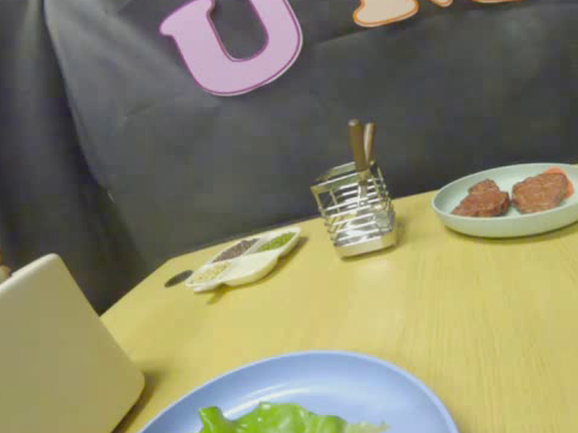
Does the blue plate at (349, 381) sit beyond the 4in mark from the camera? -> yes
Which one is deeper in the image, the small divided condiment dish at (247, 260) or pixel (367, 238)? -> the small divided condiment dish at (247, 260)
I need the actual distance from the small divided condiment dish at (247, 260) to the blue plate at (349, 381), not the on-screen one. Use inches. Round it. -> around 16in
Need depth of pixel (393, 337) from the camera. Use inches. Round it. -> around 11in
Depth of pixel (332, 261) from the viewer (inches)? Round it. -> around 20in
What's the distance between pixel (367, 238) and pixel (222, 383) (inches)? Round it. -> around 11in
